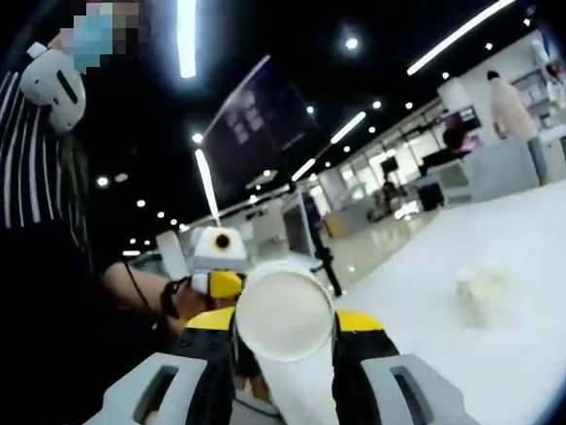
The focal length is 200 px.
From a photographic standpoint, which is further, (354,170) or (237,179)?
(354,170)

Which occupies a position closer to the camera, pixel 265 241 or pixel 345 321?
pixel 345 321

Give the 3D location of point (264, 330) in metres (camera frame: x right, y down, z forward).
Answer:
(-0.009, 0.057, 0.088)

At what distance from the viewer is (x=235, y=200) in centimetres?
626.9

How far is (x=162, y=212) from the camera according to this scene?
5.00 metres

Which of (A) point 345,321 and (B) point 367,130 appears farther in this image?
(B) point 367,130

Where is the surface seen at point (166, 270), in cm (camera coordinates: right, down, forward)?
(-366.1, 177.2, 553.1)

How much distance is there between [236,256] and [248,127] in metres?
0.56

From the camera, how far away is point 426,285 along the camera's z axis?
440 mm

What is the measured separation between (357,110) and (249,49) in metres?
3.05

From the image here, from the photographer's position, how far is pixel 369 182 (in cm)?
524.2

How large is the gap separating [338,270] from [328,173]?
3080 mm

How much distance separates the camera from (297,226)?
29.26 inches

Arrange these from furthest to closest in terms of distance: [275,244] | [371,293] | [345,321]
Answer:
[275,244] > [371,293] > [345,321]

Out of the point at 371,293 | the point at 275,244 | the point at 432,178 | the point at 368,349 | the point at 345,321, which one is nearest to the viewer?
the point at 368,349

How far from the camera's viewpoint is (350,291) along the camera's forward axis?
0.67 metres

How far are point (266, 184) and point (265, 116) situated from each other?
5591 mm

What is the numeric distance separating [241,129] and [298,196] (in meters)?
0.34

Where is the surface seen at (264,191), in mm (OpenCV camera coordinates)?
(-567, -630, 6188)

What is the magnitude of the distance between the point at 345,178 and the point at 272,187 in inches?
84.30

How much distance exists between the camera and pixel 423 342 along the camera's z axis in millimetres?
266

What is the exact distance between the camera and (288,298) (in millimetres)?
95

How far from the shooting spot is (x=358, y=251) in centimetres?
381.6
